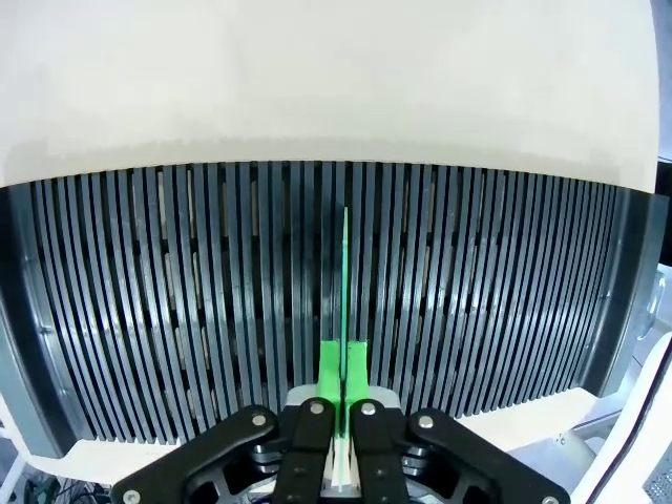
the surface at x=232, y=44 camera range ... 17.5 cm
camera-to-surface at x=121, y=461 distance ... 23.9 cm
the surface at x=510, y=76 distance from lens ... 20.8 cm
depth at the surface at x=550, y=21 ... 19.9 cm
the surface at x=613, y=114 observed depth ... 22.9 cm
